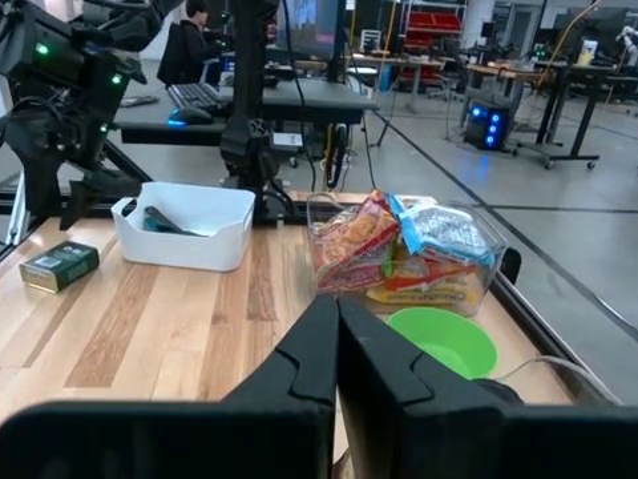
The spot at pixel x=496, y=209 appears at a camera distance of 3.39 metres.
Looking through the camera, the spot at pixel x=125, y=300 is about 0.55 metres away.
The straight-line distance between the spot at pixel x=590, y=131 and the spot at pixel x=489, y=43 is 1.97 metres.
